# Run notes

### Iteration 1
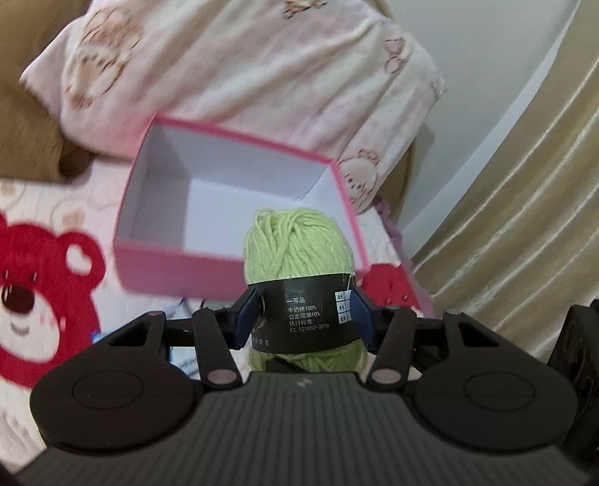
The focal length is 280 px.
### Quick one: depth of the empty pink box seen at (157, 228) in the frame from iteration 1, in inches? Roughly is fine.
13 inches


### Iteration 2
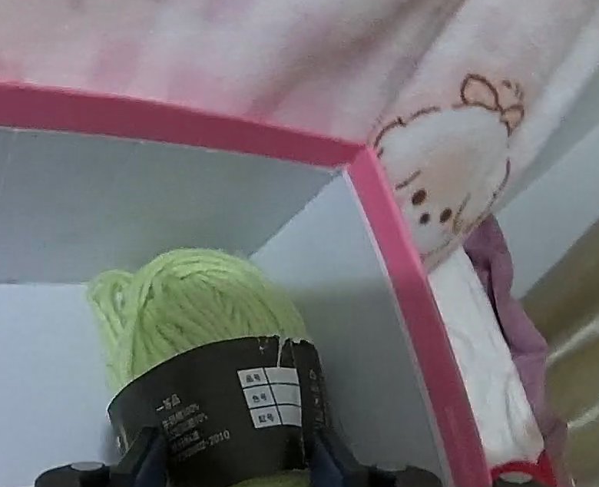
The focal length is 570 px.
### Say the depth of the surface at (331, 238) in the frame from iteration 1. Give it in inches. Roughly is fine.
7 inches


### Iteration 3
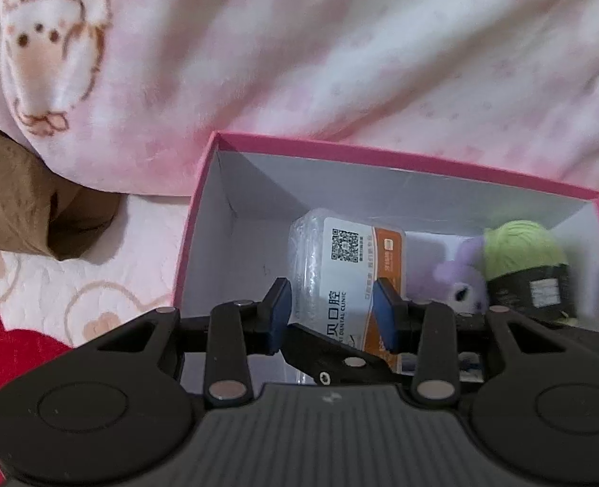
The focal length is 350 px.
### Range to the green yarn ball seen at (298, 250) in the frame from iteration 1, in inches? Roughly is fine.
6 inches

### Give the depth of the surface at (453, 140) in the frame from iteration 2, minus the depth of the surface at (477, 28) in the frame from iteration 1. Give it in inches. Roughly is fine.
-10 inches


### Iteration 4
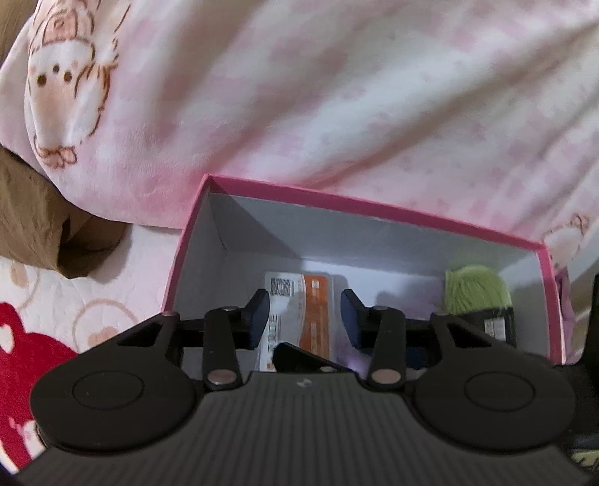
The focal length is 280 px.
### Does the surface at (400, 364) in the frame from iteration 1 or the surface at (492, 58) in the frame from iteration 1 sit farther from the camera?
the surface at (492, 58) in the frame from iteration 1


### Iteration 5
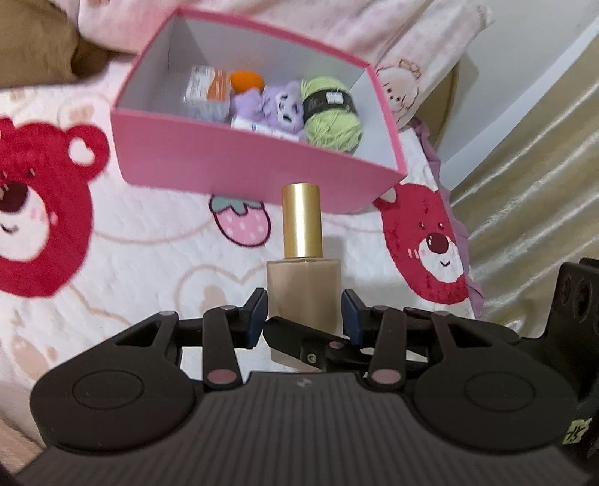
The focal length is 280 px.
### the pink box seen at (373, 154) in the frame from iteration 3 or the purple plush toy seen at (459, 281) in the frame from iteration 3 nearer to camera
the pink box

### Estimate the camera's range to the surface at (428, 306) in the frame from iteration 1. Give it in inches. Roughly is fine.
20 inches


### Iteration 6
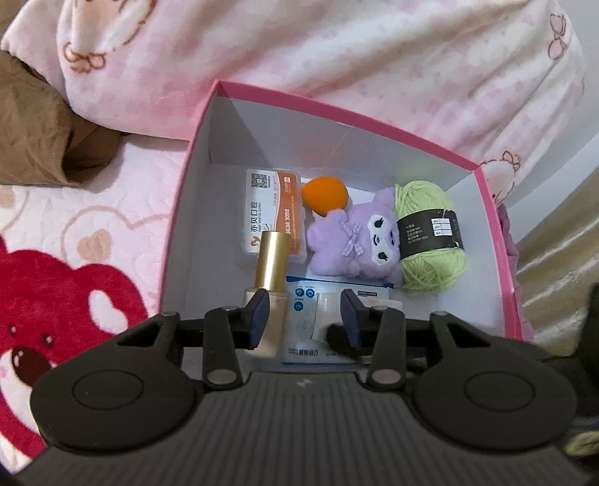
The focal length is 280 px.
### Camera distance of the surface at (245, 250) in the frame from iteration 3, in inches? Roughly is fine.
11 inches

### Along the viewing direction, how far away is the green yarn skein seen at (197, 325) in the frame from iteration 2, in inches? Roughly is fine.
6 inches

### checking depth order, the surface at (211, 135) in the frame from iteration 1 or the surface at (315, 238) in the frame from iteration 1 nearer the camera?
the surface at (315, 238) in the frame from iteration 1

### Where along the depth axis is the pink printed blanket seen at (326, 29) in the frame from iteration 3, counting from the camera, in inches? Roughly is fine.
6 inches

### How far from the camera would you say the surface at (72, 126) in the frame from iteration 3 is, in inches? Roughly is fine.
7 inches

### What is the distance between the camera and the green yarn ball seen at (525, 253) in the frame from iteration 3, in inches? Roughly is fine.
9 inches

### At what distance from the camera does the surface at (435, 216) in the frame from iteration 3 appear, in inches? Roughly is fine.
10 inches

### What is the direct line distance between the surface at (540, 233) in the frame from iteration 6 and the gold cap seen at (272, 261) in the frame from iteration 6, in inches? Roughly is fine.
29 inches

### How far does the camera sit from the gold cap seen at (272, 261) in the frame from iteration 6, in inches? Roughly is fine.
8 inches

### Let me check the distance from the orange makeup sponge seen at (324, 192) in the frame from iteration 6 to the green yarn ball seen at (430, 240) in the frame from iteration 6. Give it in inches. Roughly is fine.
4 inches

